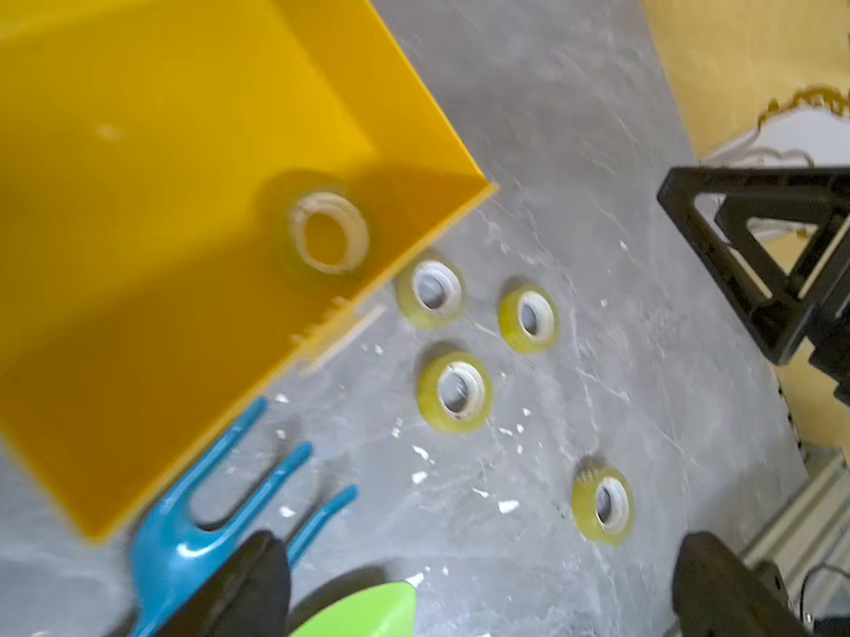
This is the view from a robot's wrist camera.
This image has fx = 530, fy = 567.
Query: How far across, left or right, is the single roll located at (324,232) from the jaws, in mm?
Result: 70mm to the left
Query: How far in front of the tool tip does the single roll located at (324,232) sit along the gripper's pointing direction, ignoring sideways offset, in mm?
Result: 164mm
